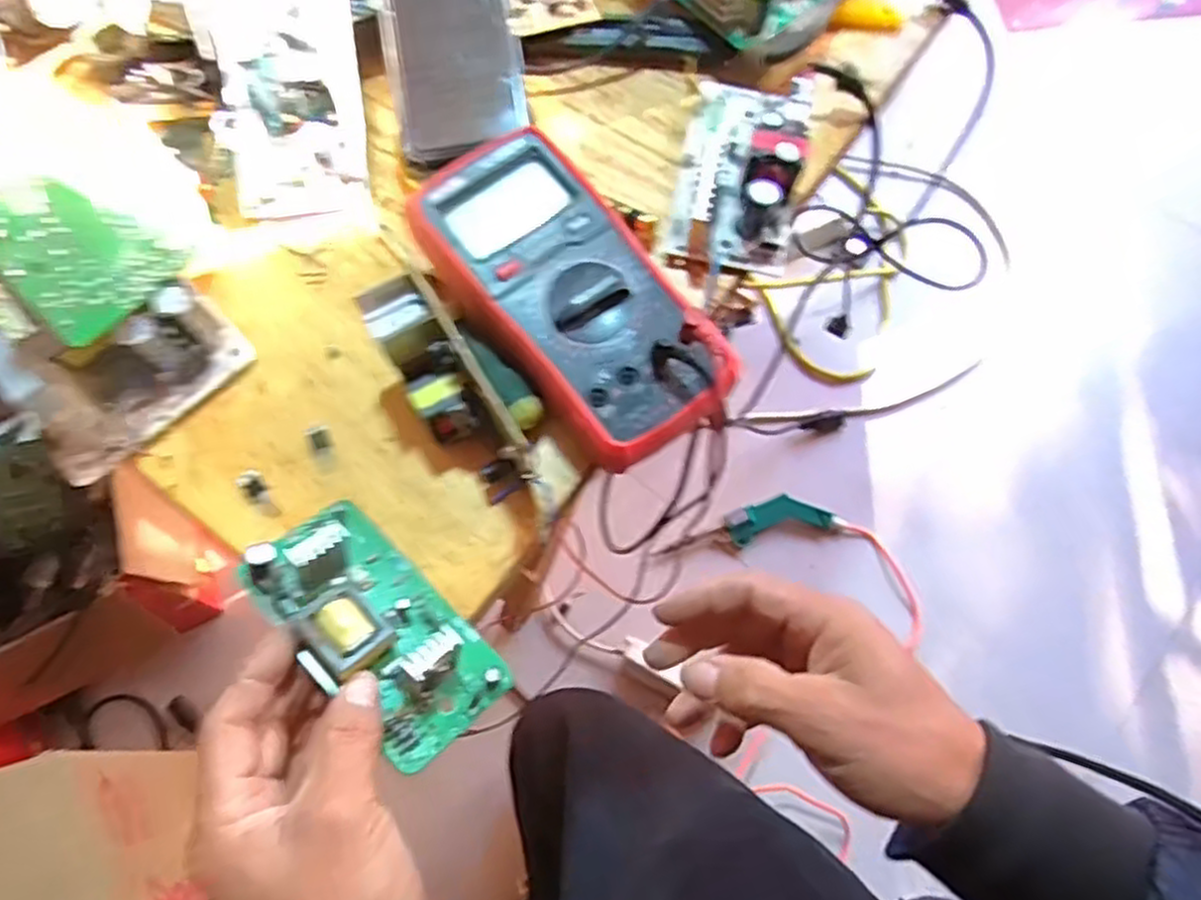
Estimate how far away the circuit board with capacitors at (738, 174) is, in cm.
43.6
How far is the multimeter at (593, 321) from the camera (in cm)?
38.2
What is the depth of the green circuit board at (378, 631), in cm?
34.6
